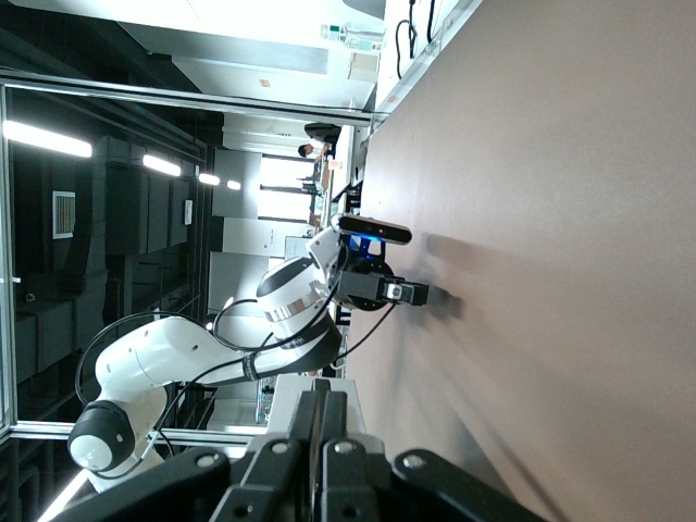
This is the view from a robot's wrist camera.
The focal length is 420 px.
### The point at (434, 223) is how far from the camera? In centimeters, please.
59.5 cm or so.

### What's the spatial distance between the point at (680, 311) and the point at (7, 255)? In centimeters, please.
Close to 166.6 cm.

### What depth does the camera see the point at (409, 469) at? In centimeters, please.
Roughly 10.7 cm.

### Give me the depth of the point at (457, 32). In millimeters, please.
Estimated at 564 mm.

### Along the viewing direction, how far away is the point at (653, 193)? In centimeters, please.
Somewhere near 21.4 cm.

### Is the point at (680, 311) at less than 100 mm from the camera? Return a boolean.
false

